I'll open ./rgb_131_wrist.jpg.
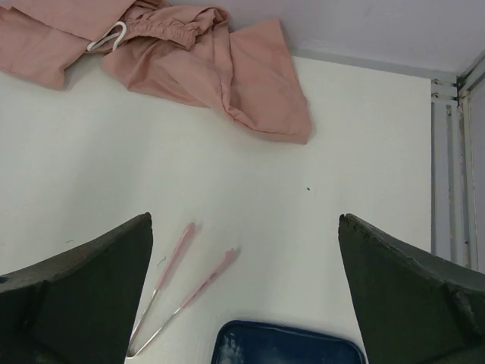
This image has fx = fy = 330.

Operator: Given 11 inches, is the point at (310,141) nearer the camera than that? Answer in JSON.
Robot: {"estimate": false}
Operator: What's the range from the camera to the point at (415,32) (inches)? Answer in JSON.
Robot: {"estimate_in": 20.8}
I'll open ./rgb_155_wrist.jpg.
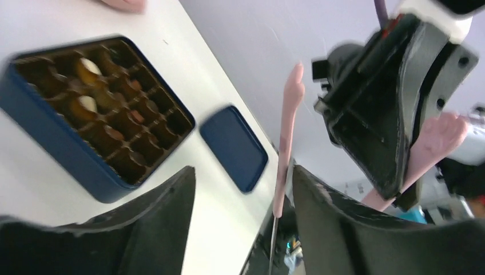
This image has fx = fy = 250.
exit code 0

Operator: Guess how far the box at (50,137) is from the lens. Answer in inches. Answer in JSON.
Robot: {"estimate_in": 10.4}
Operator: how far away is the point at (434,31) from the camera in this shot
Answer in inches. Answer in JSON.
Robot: {"estimate_in": 6.5}
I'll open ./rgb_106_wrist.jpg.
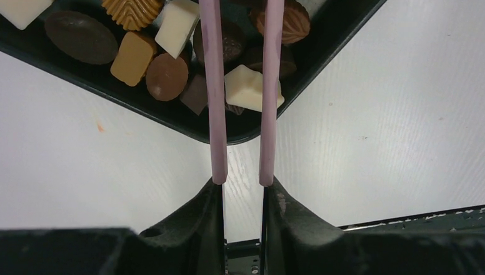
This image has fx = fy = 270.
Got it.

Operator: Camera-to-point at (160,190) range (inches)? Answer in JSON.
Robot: {"estimate_in": 10.5}
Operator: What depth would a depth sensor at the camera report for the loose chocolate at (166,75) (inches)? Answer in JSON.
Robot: {"estimate_in": 6.7}
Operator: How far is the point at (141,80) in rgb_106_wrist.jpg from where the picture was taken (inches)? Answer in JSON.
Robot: {"estimate_in": 6.8}
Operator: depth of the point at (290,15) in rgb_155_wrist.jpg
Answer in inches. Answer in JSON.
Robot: {"estimate_in": 27.3}
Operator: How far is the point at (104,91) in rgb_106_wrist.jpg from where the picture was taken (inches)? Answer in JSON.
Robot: {"estimate_in": 6.6}
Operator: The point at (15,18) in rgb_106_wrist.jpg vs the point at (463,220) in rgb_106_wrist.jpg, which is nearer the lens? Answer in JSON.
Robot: {"estimate": "point at (15,18) in rgb_106_wrist.jpg"}
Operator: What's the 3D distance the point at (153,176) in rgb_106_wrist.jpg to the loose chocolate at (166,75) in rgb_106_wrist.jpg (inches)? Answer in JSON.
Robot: {"estimate_in": 4.7}
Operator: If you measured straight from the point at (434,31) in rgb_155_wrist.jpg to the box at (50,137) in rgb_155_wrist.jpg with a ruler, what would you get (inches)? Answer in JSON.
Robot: {"estimate_in": 14.1}
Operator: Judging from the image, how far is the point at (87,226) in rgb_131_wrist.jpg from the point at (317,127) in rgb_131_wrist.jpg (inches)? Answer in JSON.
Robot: {"estimate_in": 14.9}
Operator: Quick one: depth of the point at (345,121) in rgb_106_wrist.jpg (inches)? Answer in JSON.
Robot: {"estimate_in": 8.8}
